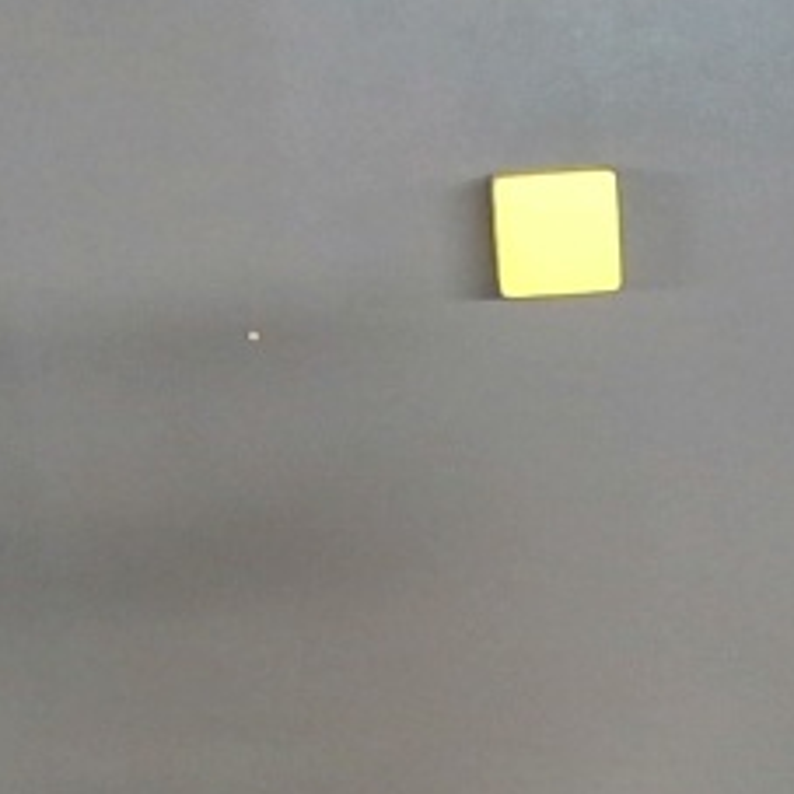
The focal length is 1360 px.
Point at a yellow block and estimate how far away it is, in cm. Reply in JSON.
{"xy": [554, 215], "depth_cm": 55.5}
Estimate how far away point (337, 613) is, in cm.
63.2
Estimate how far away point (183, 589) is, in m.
0.63
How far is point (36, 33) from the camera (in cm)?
57.8
